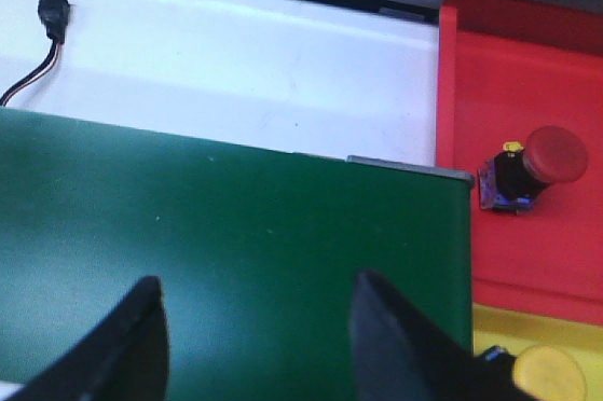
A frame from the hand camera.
[request] If the gripper ignored the item closer to the image's top edge, which of the red button located at (556,156) or the yellow button located at (546,372) would it pick?
[reply] The yellow button
[request] Which half of the frame is the better place to drop a tool that must not touch the part of the red tray located at (520,61), right or left?
[reply] Left
